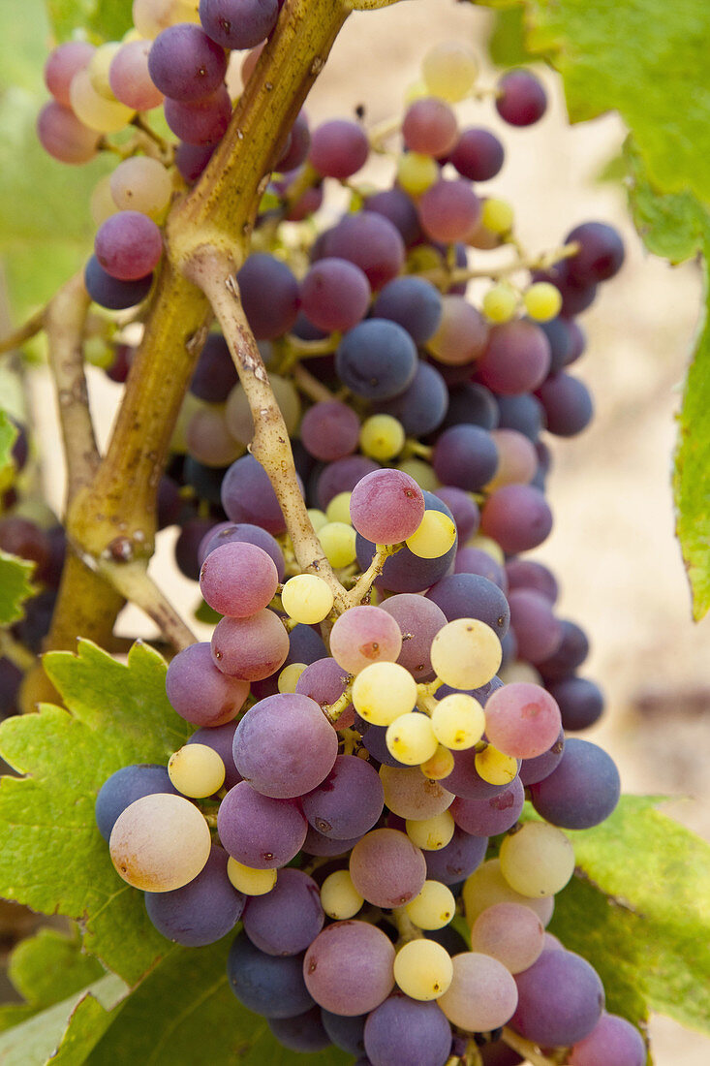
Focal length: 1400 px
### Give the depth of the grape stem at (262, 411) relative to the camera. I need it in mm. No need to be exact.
Close to 206 millimetres.

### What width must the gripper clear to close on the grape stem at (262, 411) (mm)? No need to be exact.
My estimate is 4 millimetres.

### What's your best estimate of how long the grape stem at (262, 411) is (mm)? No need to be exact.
around 57 millimetres

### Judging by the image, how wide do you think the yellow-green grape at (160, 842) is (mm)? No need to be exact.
14 millimetres, roughly.

